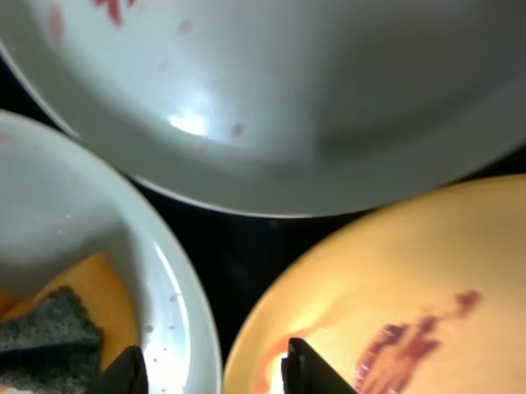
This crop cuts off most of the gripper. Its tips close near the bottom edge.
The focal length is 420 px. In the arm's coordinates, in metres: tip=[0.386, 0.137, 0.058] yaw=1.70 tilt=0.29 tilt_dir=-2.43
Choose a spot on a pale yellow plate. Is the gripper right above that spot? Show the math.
Pale yellow plate: pixel (479, 265)
Going straight down, the gripper lands at: (230, 293)
Error right in the image ≈ 0.075 m
Error up in the image ≈ 0.017 m
Image right, in the arm's axes = (cos(yaw), sin(yaw)) = (cos(1.70), sin(1.70)) = (-0.129, 0.992)
Image up, in the arm's axes = (-sin(yaw), cos(yaw)) = (-0.992, -0.129)
Move = error right × image right + error up × image up = 0.075 × (-0.129, 0.992) + 0.017 × (-0.992, -0.129) = (-0.027, 0.072) m
Target = tip + move = (0.386, 0.137) + (-0.027, 0.072) = (0.359, 0.209) m
Distance to move = √((-0.027)² + 0.072²) = 0.077 m
Lined up (within 0.02 m)? 0.077 ≥ 0.02, so no
